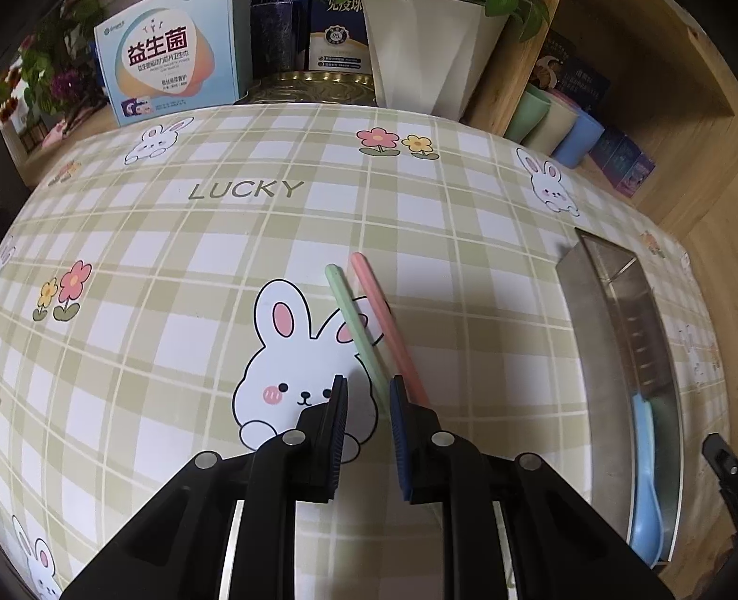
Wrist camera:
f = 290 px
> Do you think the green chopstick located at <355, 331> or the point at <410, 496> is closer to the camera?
The point at <410, 496>
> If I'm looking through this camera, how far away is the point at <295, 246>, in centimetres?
17.4 centimeters
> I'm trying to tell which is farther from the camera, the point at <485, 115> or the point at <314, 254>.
The point at <485, 115>
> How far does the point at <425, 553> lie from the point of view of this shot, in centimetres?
9.7 centimeters
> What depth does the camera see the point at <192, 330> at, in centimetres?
13.8 centimeters
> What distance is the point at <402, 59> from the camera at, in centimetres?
24.1 centimeters
